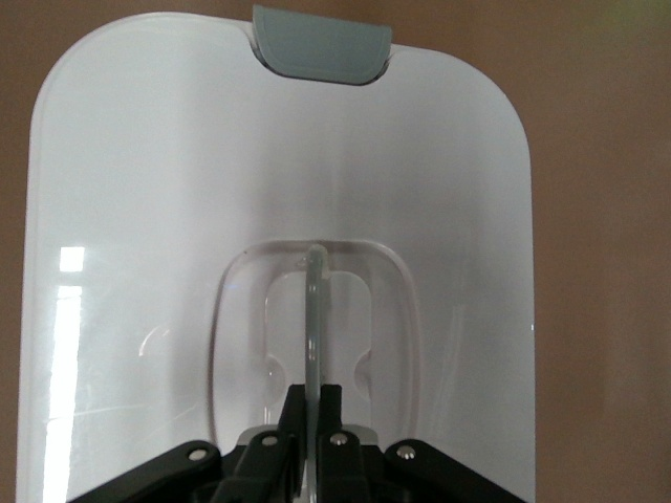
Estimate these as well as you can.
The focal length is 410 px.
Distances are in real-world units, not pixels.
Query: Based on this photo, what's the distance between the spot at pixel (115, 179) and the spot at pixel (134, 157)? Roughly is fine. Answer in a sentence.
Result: In the real scene, the spot at pixel (115, 179) and the spot at pixel (134, 157) are separated by 13 mm, point to point.
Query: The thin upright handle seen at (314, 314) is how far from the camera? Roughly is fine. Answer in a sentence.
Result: The camera sees the thin upright handle seen at (314, 314) at a depth of 191 mm.
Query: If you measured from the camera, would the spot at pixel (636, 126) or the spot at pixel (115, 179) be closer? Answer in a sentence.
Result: In the depth comparison of the spot at pixel (636, 126) and the spot at pixel (115, 179), the closer one is the spot at pixel (115, 179).
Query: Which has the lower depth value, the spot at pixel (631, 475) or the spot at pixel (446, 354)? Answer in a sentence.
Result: Checking the spot at pixel (631, 475) against the spot at pixel (446, 354), the one with less depth is the spot at pixel (446, 354).
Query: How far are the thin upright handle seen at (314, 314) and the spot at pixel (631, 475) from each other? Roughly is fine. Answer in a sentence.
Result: The thin upright handle seen at (314, 314) and the spot at pixel (631, 475) sit about 424 mm from each other.
